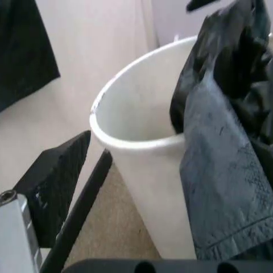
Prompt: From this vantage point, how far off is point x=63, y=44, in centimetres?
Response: about 51.1 cm

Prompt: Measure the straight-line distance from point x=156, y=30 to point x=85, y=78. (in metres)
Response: about 0.655 m

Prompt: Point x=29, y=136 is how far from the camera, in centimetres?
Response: about 41.4 cm

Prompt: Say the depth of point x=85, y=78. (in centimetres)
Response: about 57.7 cm

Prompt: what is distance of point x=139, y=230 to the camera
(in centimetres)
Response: about 47.0 cm

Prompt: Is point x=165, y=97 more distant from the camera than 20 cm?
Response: yes

